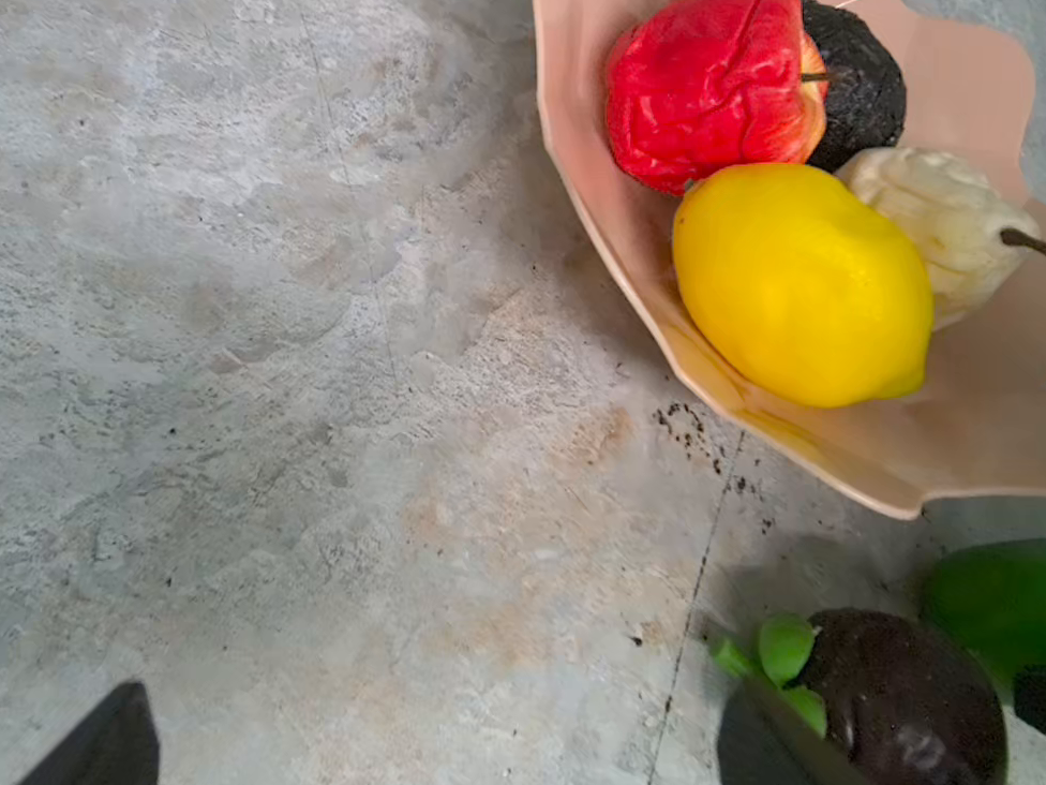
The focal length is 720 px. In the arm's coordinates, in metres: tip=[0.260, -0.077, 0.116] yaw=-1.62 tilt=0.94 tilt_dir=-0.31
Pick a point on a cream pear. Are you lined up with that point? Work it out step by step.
Cream pear: pixel (950, 225)
Where the gripper would land if lowered vertically: (287, 682)
Offset right in the picture ≈ 0.186 m
Offset up in the picture ≈ 0.121 m
Picture right, in the arm's axes = (cos(yaw), sin(yaw)) = (cos(-1.62), sin(-1.62)) = (-0.049, -0.999)
Picture up, in the arm's axes = (-sin(yaw), cos(yaw)) = (0.999, -0.049)
Move = offset right × picture right + offset up × picture up = 0.186 × (-0.049, -0.999) + 0.121 × (0.999, -0.049) = (0.112, -0.192) m
New position = tip + move = (0.260, -0.077) + (0.112, -0.192) = (0.372, -0.269) m
Length of the move = √(0.112² + (-0.192)²) = 0.222 m
Lined up (within 0.02 m)? 0.222 ≥ 0.02, so no
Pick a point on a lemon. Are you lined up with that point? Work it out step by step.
Lemon: pixel (800, 286)
Where the gripper would land if lowered vertically: (287, 682)
Offset right in the picture ≈ 0.133 m
Offset up in the picture ≈ 0.100 m
Picture right, in the arm's axes = (cos(yaw), sin(yaw)) = (cos(-1.62), sin(-1.62)) = (-0.049, -0.999)
Picture up, in the arm's axes = (-sin(yaw), cos(yaw)) = (0.999, -0.049)
Move = offset right × picture right + offset up × picture up = 0.133 × (-0.049, -0.999) + 0.100 × (0.999, -0.049) = (0.093, -0.138) m
New position = tip + move = (0.260, -0.077) + (0.093, -0.138) = (0.353, -0.215) m
Length of the move = √(0.093² + (-0.138)²) = 0.166 m
Lined up (within 0.02 m)? 0.166 ≥ 0.02, so no
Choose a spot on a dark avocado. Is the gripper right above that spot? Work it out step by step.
Dark avocado: pixel (862, 80)
Where the gripper would land if lowered vertically: (287, 682)
Offset right in the picture ≈ 0.187 m
Offset up in the picture ≈ 0.187 m
Picture right, in the arm's axes = (cos(yaw), sin(yaw)) = (cos(-1.62), sin(-1.62)) = (-0.049, -0.999)
Picture up, in the arm's axes = (-sin(yaw), cos(yaw)) = (0.999, -0.049)
Move = offset right × picture right + offset up × picture up = 0.187 × (-0.049, -0.999) + 0.187 × (0.999, -0.049) = (0.178, -0.196) m
New position = tip + move = (0.260, -0.077) + (0.178, -0.196) = (0.438, -0.273) m
Length of the move = √(0.178² + (-0.196)²) = 0.265 m
Lined up (within 0.02 m)? 0.265 ≥ 0.02, so no
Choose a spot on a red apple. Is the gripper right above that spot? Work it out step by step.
Red apple: pixel (706, 80)
Where the gripper would land if lowered vertically: (287, 682)
Offset right in the picture ≈ 0.112 m
Offset up in the picture ≈ 0.166 m
Picture right, in the arm's axes = (cos(yaw), sin(yaw)) = (cos(-1.62), sin(-1.62)) = (-0.049, -0.999)
Picture up, in the arm's axes = (-sin(yaw), cos(yaw)) = (0.999, -0.049)
Move = offset right × picture right + offset up × picture up = 0.112 × (-0.049, -0.999) + 0.166 × (0.999, -0.049) = (0.160, -0.120) m
New position = tip + move = (0.260, -0.077) + (0.160, -0.120) = (0.420, -0.197) m
Length of the move = √(0.160² + (-0.120)²) = 0.200 m
Lined up (within 0.02 m)? 0.200 ≥ 0.02, so no
